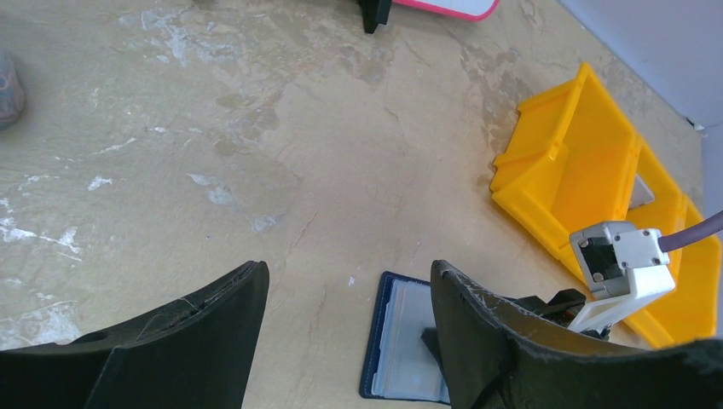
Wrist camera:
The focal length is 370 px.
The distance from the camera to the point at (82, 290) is 21.9 cm.
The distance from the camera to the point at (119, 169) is 23.7 cm.
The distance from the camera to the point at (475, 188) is 39.4 cm.
